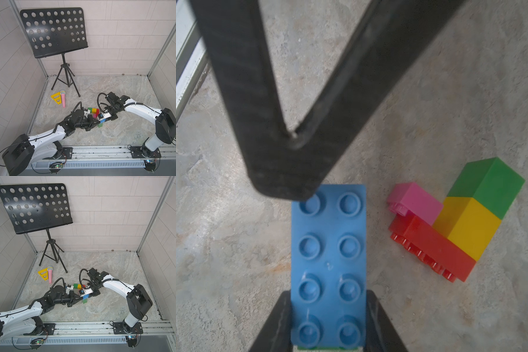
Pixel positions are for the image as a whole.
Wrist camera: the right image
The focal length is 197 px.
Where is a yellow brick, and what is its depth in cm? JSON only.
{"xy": [469, 226], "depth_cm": 16.5}
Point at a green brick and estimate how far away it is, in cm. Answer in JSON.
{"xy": [488, 183], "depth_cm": 16.6}
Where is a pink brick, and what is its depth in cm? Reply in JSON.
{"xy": [417, 200], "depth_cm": 16.4}
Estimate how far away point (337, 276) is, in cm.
8.6
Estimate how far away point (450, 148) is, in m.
0.202
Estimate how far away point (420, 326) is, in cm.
19.3
